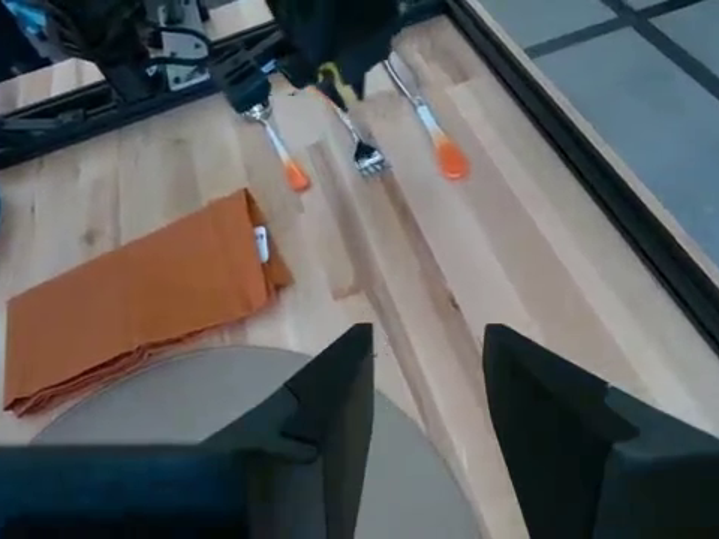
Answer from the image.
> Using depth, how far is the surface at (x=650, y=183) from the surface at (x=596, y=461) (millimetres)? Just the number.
1635
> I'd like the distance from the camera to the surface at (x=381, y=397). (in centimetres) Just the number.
34.0
